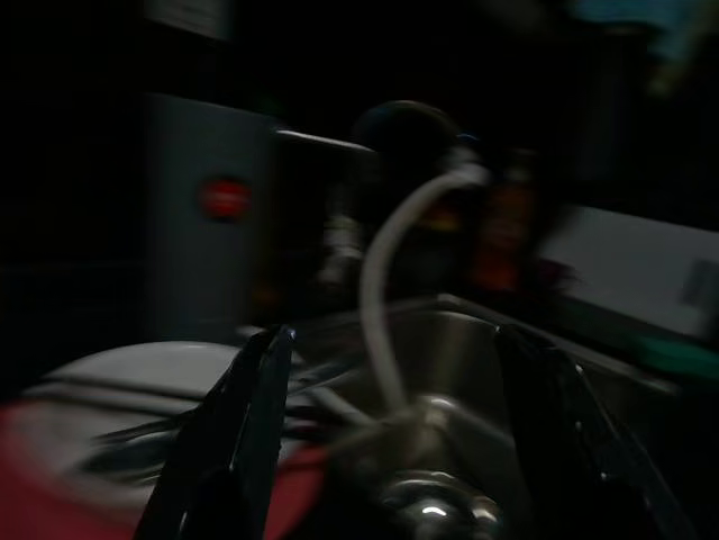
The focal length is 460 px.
<question>Relative to the camera, is point [390, 240] farther off than point [618, 469]? (Y/N)</question>
<answer>Y.</answer>
<question>Where along the depth axis is point [579, 419], counting from the camera, in inches? Number only.</question>
<answer>2.9</answer>
<question>Of point [61, 412] and point [578, 264], which lies nearer to the camera?</question>
<answer>point [61, 412]</answer>
<question>Estimate depth: point [426, 389]. [inches] Number only.</question>
<answer>26.9</answer>
<question>How far from the camera would you say point [467, 414] is, in inches? Number only.</question>
<answer>25.8</answer>
